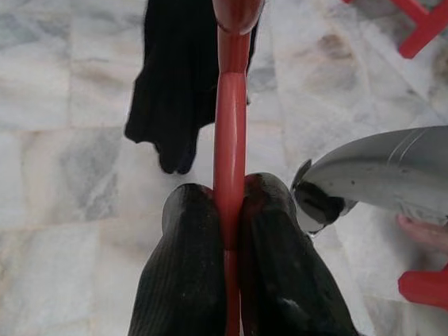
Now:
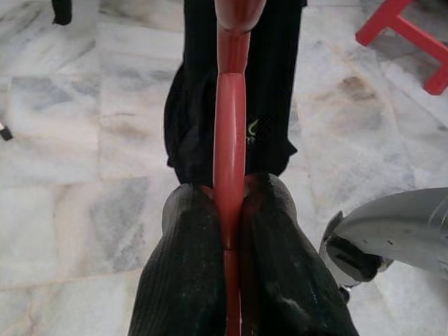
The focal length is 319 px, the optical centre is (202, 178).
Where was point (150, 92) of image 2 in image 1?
[125, 37]
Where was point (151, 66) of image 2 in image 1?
[125, 9]
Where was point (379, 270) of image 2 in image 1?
[341, 214]
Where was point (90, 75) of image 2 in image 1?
[59, 15]
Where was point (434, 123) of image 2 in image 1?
[403, 86]
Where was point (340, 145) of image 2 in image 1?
[314, 103]
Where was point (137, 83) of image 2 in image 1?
[110, 27]
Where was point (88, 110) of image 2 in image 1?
[57, 53]
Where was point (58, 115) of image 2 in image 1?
[24, 57]
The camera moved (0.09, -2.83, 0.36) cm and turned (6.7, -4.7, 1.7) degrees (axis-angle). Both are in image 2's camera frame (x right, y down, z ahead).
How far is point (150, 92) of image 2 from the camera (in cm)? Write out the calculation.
Match in image 1: (125, 37)
Lens distortion: small
With the camera's turn undone = (125, 37) rotated by (-6.7, 4.7, -1.7) degrees = (152, 83)
Disparity in y = 83 - 92 = -9 px, too small to triangulate
Estimated depth ≈ 93.5 cm
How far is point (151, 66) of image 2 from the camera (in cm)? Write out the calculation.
Match in image 1: (125, 9)
Lens distortion: small
With the camera's turn undone = (125, 9) rotated by (-6.7, 4.7, -1.7) degrees = (151, 58)
Disparity in y = 58 - 66 = -8 px, too small to triangulate
Estimated depth ≈ 96.5 cm
